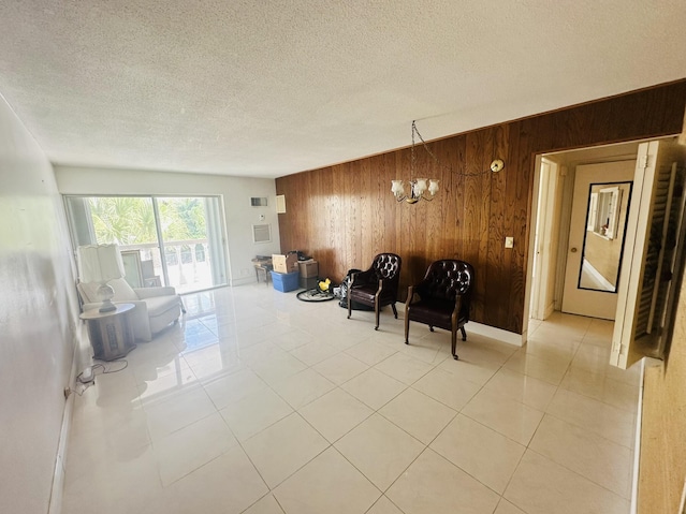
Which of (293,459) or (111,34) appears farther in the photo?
(293,459)

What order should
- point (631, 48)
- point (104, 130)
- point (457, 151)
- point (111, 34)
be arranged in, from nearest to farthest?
point (111, 34) → point (631, 48) → point (104, 130) → point (457, 151)

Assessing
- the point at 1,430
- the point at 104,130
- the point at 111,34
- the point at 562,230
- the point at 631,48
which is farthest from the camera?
the point at 562,230

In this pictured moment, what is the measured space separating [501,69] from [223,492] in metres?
3.05

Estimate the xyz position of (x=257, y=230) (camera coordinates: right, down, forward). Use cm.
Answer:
(-200, -62, 644)

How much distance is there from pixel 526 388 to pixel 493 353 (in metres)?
0.60

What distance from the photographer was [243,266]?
6315mm

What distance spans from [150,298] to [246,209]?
288cm

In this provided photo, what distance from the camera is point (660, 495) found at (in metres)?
0.88

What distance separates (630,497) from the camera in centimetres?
146

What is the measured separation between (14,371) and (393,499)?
196 cm

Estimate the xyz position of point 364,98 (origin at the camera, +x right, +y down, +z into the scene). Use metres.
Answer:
(0.17, -1.24, 2.17)

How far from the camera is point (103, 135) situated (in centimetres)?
287

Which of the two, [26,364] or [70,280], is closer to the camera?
[26,364]

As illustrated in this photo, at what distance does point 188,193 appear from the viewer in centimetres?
542

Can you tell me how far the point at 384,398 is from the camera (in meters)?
2.30

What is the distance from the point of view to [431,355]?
295 centimetres

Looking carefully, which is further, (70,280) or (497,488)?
(70,280)

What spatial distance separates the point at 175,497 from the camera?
60.2 inches

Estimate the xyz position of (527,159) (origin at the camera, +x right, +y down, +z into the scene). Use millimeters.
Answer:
(1871, -989, 2815)

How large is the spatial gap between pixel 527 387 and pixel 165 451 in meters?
2.82

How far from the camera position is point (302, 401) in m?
2.27

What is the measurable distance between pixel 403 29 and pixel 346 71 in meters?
0.47
